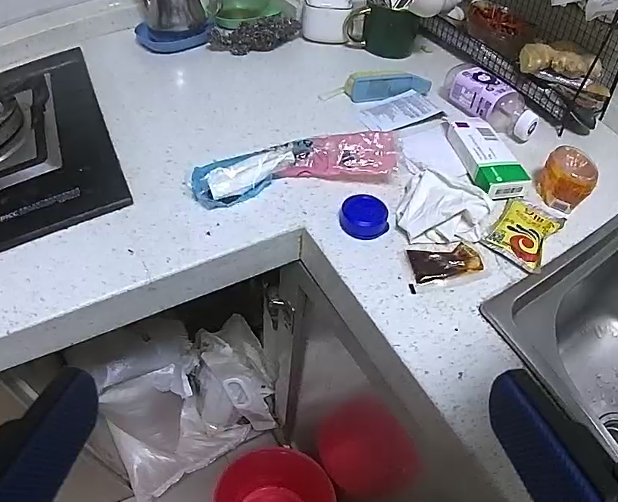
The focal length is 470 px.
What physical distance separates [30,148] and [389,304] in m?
0.417

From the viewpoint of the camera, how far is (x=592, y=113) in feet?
1.800

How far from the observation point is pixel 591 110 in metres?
0.545

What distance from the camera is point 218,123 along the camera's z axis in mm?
512

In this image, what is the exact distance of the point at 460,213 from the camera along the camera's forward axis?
0.391 metres

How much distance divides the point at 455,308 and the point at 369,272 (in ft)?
0.258

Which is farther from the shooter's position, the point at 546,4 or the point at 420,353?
the point at 546,4

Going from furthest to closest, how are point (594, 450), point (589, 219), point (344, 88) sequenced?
point (344, 88), point (589, 219), point (594, 450)

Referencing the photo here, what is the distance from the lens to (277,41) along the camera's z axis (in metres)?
0.661

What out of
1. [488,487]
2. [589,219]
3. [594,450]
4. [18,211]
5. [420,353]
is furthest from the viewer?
[589,219]

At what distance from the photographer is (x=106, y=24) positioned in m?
0.650

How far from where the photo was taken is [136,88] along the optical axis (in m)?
0.558

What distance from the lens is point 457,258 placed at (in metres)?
0.389

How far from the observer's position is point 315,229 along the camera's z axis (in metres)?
0.415

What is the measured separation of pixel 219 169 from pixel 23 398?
1.105ft

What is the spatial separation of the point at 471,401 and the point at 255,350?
536mm

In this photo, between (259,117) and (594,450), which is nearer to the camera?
(594,450)

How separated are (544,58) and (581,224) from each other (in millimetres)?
262

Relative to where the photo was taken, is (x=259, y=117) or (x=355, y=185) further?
(x=259, y=117)

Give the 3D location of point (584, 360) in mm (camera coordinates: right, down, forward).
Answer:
(385, 155, 551)

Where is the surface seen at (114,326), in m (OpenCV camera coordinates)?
(-0.168, 0.067, 0.374)

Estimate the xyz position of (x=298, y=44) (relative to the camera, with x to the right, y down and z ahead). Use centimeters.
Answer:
(-1.4, -32.0, 66.8)

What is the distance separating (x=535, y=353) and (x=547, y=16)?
1.902ft
